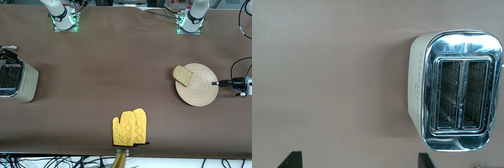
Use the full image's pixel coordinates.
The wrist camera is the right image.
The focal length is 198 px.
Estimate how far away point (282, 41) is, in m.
0.532
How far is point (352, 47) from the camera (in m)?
0.540
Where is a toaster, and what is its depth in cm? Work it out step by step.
Position in the image: (460, 89)
Opposite edges: (450, 150), (457, 30)
Apparent size = √((457 - 450)² + (150 - 30)²) = 120 px
Real size ≈ 24.4 cm
Depth = focal length × real size / apparent size = 198 × 24.4 / 120 = 40.3 cm
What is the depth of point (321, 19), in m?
0.523
